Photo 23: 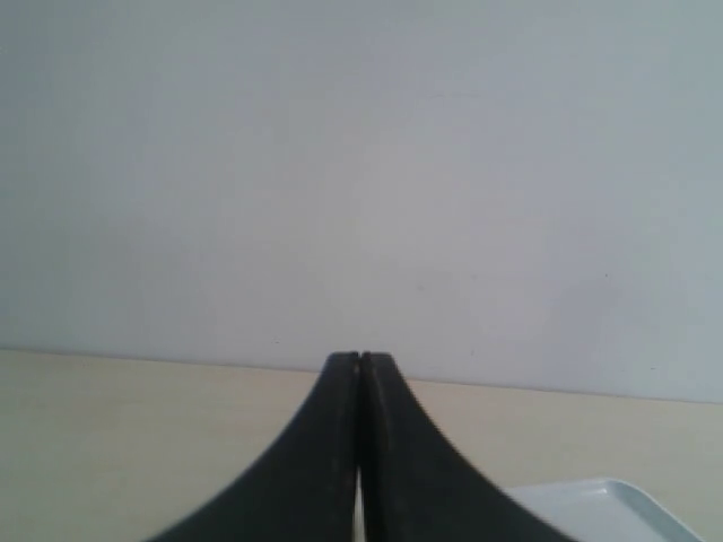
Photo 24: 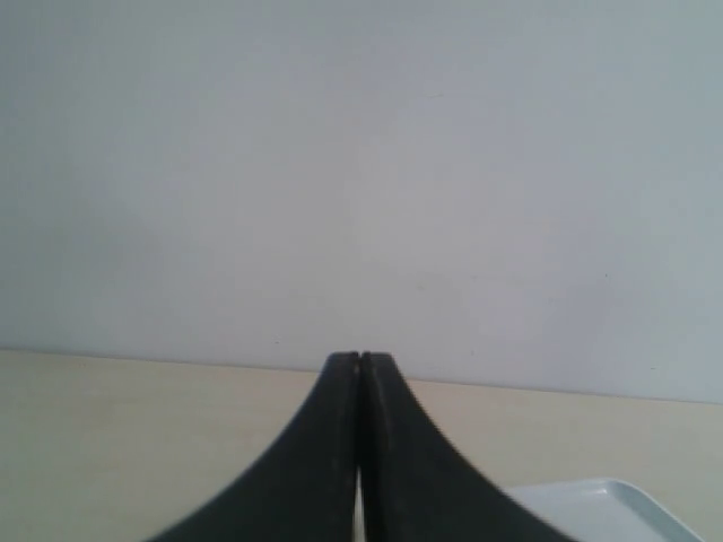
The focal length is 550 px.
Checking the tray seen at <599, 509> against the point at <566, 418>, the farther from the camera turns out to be the point at <566, 418>.
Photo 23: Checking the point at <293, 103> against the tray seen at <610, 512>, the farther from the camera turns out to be the point at <293, 103>.
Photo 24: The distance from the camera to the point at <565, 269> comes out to 67.9 cm.
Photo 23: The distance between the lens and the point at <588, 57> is 59.9 cm.
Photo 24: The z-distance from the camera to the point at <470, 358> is 71.1 cm.
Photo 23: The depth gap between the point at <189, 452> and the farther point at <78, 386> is 9.1 cm.
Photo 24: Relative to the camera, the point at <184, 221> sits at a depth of 63.6 cm.
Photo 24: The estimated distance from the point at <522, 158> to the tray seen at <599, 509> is 36.0 cm.
